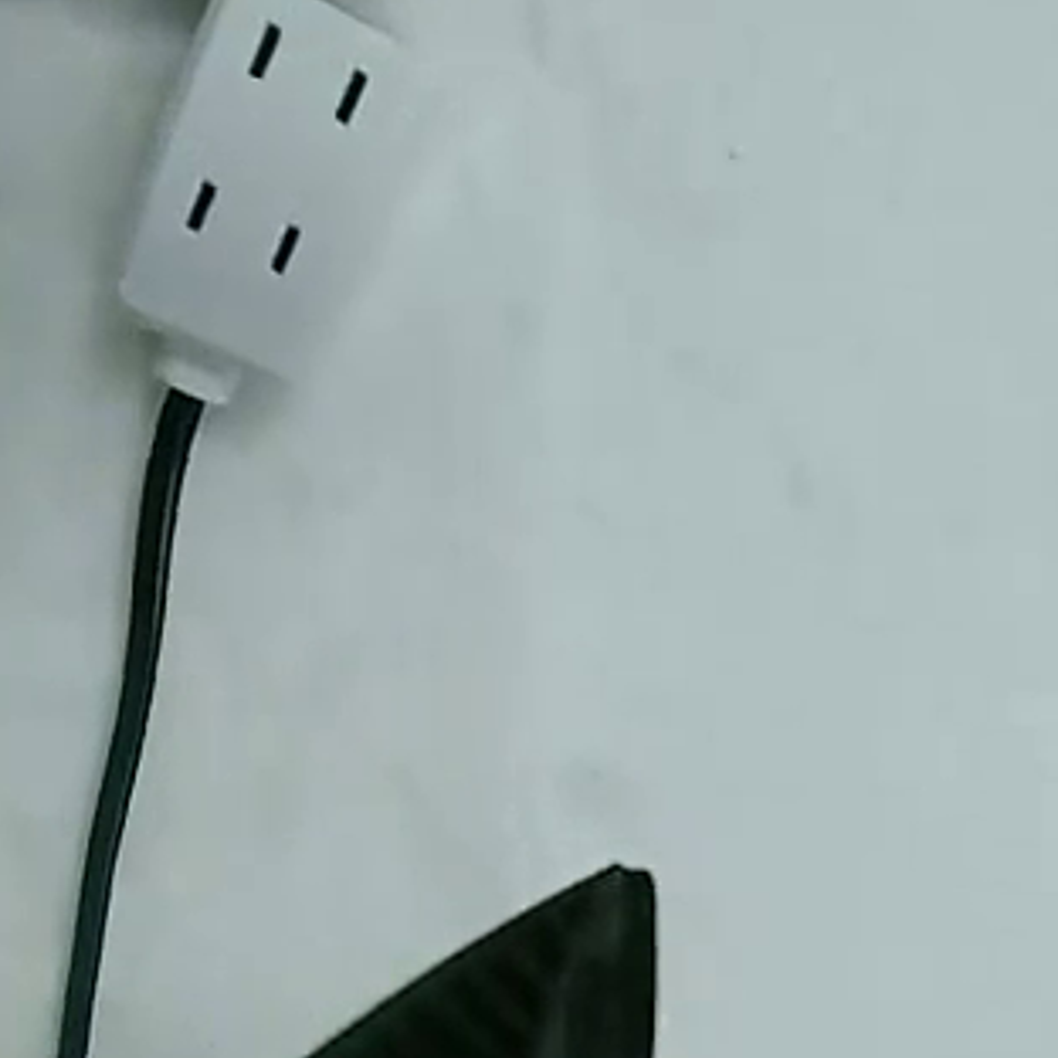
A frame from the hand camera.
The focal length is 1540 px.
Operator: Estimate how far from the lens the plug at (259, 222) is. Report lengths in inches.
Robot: It's 8.3 inches away.
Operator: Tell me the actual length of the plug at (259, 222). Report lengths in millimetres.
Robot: It comes to about 56 millimetres.
